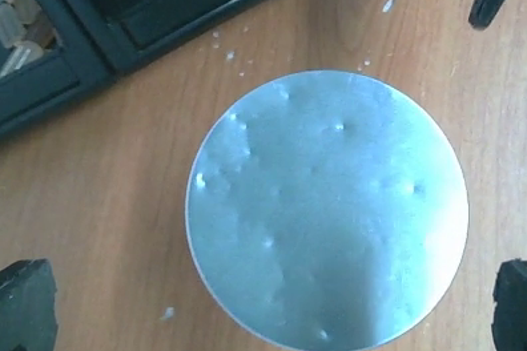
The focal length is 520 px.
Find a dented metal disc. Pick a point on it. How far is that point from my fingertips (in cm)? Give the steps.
Where the fingertips would meet: pixel (275, 295), depth: about 9.5 cm
Dented metal disc: pixel (328, 210), depth: about 15.3 cm
Ahead = object depth - fingertip depth = 15.3 - 9.5 = 5.8 cm
Right of the fingertips: about 1.6 cm
Down from the fingertips: about -0.4 cm
Straight-line distance = sqrt(ahead^2 + right^2 + down^2) = sqrt(5.8^2 + 1.6^2 + (-0.4)^2) = 6.0 cm
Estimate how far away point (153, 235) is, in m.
0.260
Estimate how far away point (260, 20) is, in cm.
28.6
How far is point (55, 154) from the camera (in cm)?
27.9
